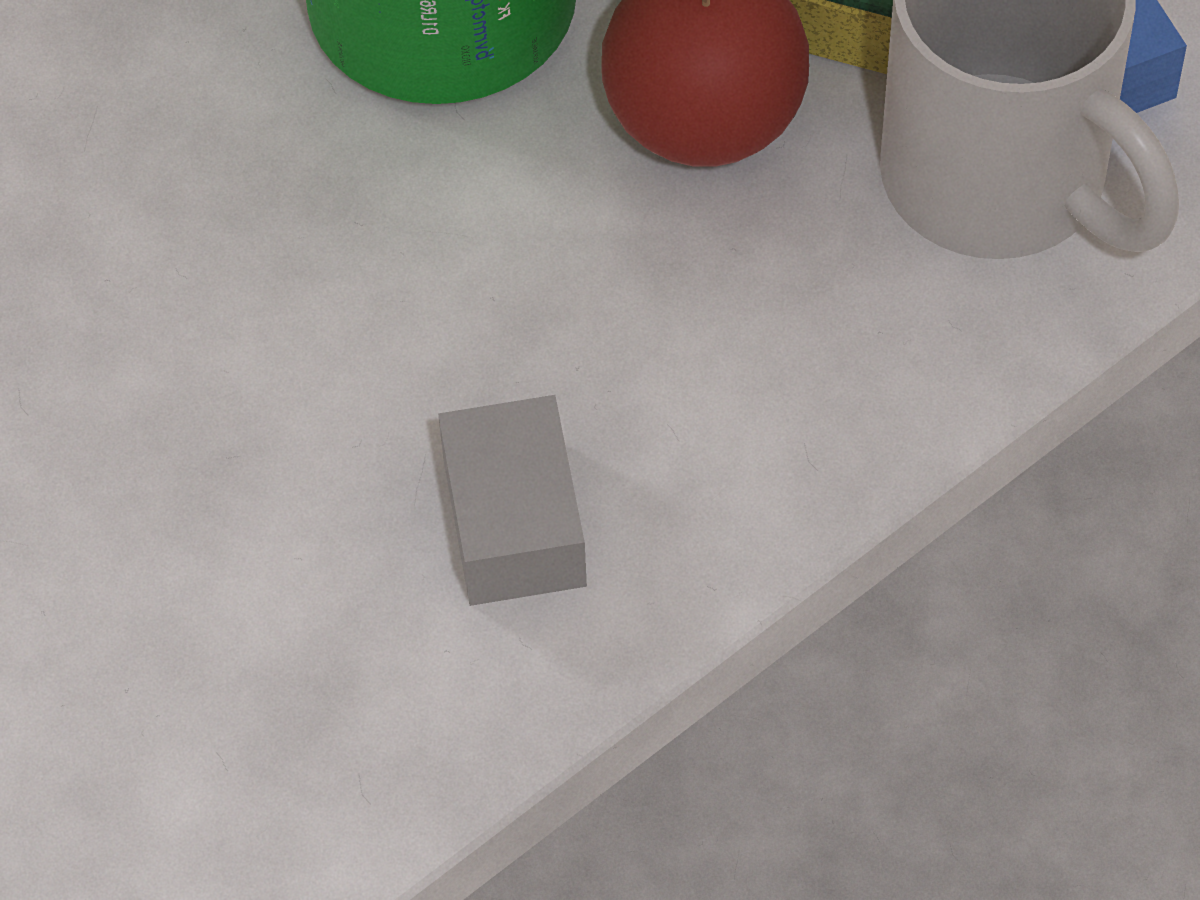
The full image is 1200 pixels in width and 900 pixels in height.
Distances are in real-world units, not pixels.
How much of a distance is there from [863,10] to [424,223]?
152mm

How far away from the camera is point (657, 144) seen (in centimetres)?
110.0

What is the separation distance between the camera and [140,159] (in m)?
1.133

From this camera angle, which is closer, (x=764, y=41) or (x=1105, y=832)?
(x=764, y=41)

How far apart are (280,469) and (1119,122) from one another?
0.268 metres

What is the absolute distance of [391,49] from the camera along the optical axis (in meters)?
1.113

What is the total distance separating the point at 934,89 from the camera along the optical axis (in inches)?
41.25

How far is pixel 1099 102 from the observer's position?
104.4 centimetres

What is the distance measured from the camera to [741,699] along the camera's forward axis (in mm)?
1929

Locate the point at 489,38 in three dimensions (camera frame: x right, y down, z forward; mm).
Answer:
(-34, -127, 1111)

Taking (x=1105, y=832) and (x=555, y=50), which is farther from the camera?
(x=1105, y=832)

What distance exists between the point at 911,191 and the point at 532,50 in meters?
0.129

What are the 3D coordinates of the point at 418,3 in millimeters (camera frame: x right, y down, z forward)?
(-55, -136, 1090)

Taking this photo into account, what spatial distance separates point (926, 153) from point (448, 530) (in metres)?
0.182

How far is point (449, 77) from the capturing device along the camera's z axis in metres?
1.123

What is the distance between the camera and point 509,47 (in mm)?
1120

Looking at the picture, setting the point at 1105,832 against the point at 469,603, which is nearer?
the point at 469,603

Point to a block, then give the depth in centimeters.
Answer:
(513, 500), 103.7 centimeters
